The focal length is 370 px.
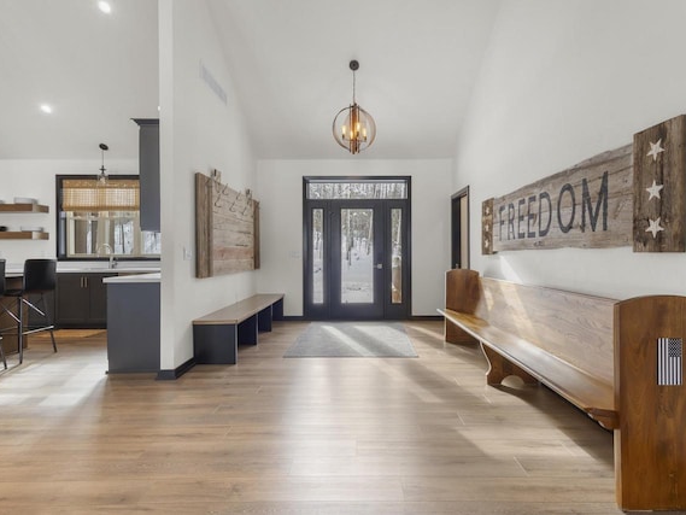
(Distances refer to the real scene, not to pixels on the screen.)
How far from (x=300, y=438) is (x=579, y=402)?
1598mm

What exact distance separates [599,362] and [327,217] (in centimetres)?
494

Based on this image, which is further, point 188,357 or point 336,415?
point 188,357

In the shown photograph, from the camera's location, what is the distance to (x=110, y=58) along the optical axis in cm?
484

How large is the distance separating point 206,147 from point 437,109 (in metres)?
3.27

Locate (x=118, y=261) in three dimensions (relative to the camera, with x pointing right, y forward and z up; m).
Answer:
(-3.82, 6.59, -0.06)

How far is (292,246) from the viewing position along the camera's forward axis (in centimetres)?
655

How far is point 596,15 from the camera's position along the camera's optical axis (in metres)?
2.41

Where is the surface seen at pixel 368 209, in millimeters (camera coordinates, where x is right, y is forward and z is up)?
(454, 6537, 845)

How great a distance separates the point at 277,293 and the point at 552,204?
184 inches

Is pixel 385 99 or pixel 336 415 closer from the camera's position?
pixel 336 415

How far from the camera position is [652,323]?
5.25 ft

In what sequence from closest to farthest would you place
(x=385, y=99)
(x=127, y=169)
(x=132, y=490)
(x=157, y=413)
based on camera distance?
1. (x=132, y=490)
2. (x=157, y=413)
3. (x=385, y=99)
4. (x=127, y=169)

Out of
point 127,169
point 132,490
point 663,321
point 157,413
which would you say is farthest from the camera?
point 127,169

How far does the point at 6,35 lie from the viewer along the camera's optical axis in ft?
15.3

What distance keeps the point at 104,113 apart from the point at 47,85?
69cm

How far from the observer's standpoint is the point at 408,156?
6.35 m

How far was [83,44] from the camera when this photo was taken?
4660mm

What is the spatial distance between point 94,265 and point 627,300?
24.3ft

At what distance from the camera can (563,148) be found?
9.30 ft

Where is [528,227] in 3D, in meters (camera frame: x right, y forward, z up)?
(1.69, 3.34, 0.27)

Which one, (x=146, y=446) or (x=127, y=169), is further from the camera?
(x=127, y=169)

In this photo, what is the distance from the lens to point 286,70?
4987 mm
